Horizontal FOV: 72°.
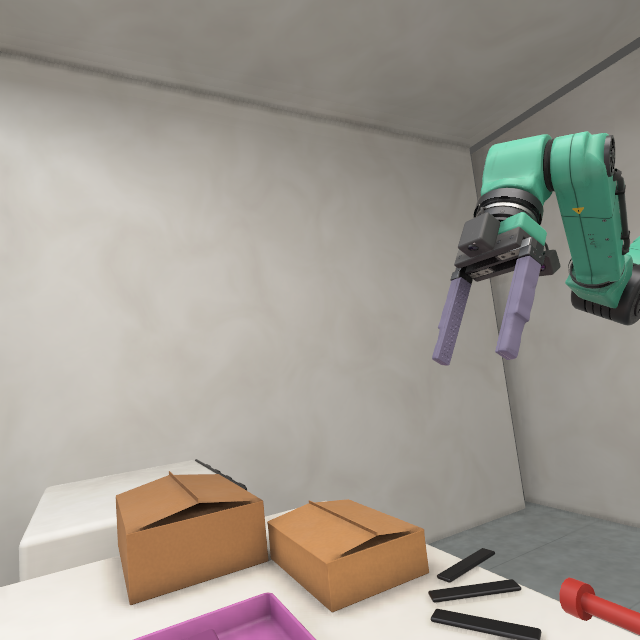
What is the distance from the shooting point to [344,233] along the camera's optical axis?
2.704 m

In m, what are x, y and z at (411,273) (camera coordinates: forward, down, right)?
(2.906, -0.309, 0.609)

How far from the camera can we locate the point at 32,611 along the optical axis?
2.172ft

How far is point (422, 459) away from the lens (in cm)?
271.3

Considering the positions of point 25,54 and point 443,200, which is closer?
point 25,54

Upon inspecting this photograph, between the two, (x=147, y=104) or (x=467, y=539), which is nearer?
(x=147, y=104)

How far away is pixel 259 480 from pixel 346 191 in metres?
1.780

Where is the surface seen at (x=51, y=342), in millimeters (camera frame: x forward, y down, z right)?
(1895, 98, -1164)

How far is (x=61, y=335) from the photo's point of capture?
191.6 cm

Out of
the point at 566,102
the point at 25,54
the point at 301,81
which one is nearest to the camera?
the point at 25,54

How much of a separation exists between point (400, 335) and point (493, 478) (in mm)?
1193

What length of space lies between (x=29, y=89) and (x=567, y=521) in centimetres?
378.7

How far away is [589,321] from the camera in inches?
108.21

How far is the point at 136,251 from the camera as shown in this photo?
2117 mm

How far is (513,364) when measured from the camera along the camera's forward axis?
127.96 inches

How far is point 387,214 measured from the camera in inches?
113.75

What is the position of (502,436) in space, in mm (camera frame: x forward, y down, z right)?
(3062, 816, 1279)

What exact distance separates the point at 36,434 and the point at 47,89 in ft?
5.165

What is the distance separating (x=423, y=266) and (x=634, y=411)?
1500mm

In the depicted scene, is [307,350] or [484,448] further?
[484,448]

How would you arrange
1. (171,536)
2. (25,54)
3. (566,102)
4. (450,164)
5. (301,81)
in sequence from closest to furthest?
(171,536) < (25,54) < (301,81) < (566,102) < (450,164)

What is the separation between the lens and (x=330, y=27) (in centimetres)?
204.5

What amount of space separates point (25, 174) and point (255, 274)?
112.9 centimetres
